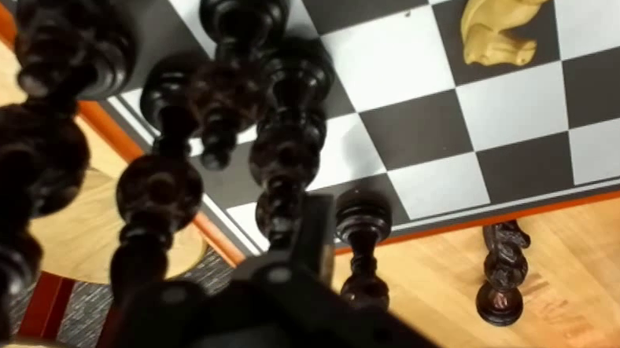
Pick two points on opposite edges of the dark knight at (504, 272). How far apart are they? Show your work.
Physical size ≈ 2.4 cm
Endpoints: (484, 270), (526, 275)
Apparent size = √((526 − 484)² + (275 − 270)²) = 42 px
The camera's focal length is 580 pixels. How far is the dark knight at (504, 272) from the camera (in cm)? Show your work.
Depth = focal length × physical size ÷ apparent size = 580 × 2.4 ÷ 42 = 33.1 cm
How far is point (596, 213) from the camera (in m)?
0.32
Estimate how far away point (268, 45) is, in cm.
18.4
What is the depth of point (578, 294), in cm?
39.5
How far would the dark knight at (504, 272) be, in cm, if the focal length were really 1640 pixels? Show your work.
Depth = focal length × physical size ÷ apparent size = 1640 × 2.4 ÷ 42 = 93.7 cm
